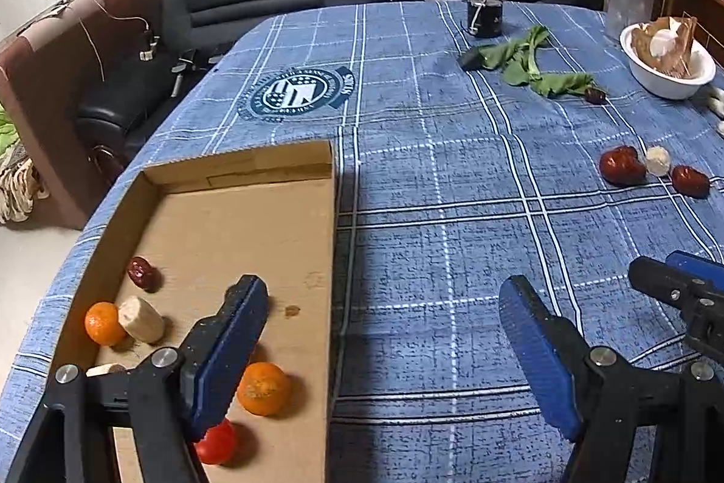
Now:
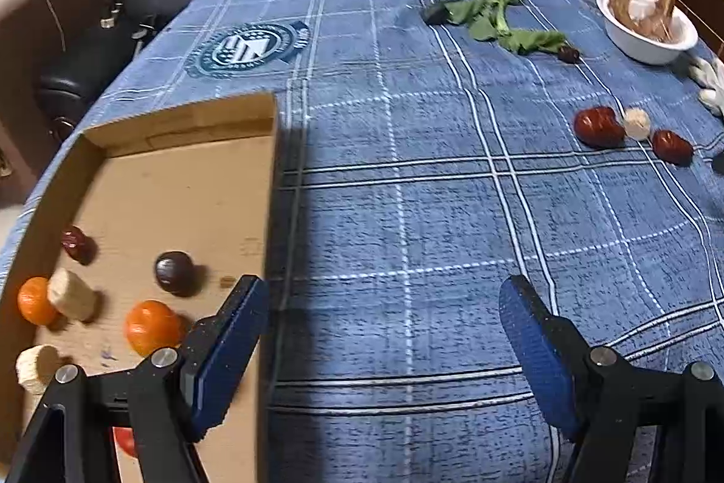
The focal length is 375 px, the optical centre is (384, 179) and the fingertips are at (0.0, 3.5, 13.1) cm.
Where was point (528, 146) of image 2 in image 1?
[558, 187]
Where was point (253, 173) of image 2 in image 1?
[313, 213]
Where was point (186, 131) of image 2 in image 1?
[246, 172]
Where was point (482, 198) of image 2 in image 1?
[517, 235]
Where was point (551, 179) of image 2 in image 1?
[579, 216]
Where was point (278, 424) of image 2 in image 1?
[338, 434]
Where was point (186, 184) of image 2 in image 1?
[249, 222]
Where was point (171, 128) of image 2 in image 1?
[232, 170]
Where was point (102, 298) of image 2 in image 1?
[170, 324]
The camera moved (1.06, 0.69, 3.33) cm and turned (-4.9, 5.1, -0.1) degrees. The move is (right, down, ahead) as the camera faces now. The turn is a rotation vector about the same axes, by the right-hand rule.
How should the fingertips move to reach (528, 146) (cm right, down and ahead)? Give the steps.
Match in image 1: (558, 187)
Lens distortion: small
Corrected for the turn = (558, 187) rotated by (4.9, -5.1, 0.1) degrees = (519, 155)
Shift in x = 519 - 528 = -9 px, too small to triangulate
Depth by eye ≈ 28.3 cm
Right of the camera ≈ 11.5 cm
Down from the camera ≈ -2.6 cm
From the fingertips = (right, down, depth) - fingertips = (11.5, -2.6, 28.3) - (0.0, 3.5, 13.1) = (11.5, -6.1, 15.2) cm
Between the fingers? no
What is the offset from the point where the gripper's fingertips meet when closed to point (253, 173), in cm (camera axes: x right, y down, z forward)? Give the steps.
Match in image 1: (313, 213)
Lens distortion: too large to triangulate
Depth by eye ≈ 26.7 cm
Right of the camera ≈ -9.8 cm
Down from the camera ≈ -0.5 cm
From the fingertips = (right, down, depth) - fingertips = (-9.8, -0.5, 26.7) - (0.0, 3.5, 13.1) = (-9.8, -4.0, 13.6) cm
Between the fingers? no
